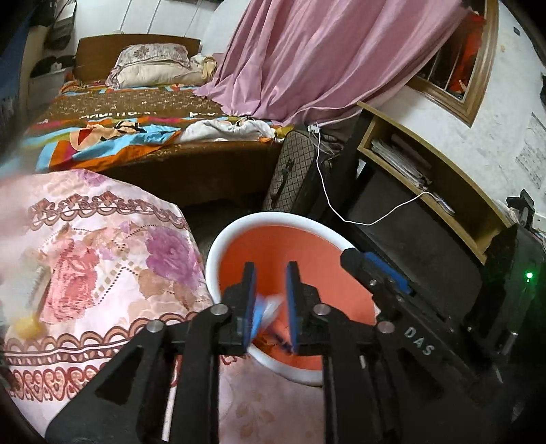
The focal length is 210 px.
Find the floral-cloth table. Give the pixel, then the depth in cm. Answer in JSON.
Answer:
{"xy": [102, 260], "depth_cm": 14.4}

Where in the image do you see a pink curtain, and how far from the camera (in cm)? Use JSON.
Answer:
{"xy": [324, 55], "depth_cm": 74.9}

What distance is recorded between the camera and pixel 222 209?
918 mm

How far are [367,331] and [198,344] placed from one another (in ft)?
0.206

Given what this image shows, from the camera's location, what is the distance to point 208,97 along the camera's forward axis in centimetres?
122.0

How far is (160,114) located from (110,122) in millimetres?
263

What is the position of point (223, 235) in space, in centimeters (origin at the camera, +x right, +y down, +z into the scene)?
(-6.3, 2.4, 28.0)

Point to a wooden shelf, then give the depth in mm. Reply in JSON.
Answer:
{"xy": [427, 178], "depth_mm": 529}

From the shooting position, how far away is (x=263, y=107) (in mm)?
995

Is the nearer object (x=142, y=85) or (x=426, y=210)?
(x=426, y=210)

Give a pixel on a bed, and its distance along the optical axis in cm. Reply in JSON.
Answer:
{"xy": [143, 137], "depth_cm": 51.0}

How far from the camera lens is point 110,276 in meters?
0.138

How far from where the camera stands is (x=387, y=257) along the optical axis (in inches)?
36.84

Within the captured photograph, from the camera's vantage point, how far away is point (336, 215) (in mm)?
757

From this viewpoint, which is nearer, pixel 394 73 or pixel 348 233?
pixel 394 73

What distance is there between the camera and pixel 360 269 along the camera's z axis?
0.141m

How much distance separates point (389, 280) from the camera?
0.402ft

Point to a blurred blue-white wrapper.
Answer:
(270, 309)

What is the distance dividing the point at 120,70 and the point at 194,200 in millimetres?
1590

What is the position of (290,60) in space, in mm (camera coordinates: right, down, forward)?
(119, -885, 934)

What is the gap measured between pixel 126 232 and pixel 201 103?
1.222 m

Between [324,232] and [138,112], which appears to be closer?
[324,232]

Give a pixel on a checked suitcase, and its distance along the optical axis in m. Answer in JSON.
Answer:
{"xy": [297, 171], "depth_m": 0.813}
